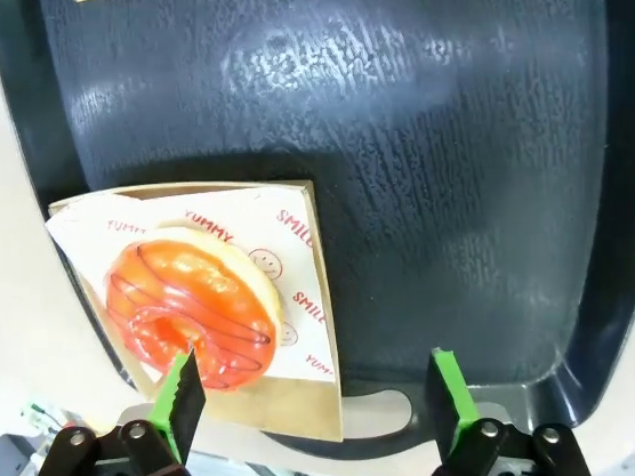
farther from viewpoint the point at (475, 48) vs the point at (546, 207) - The point at (546, 207).
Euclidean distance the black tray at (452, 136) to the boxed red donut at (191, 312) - 5 in.
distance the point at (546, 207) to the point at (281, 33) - 5 in.
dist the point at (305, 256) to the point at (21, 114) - 6 in.
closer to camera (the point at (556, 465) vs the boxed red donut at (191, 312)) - The point at (556, 465).
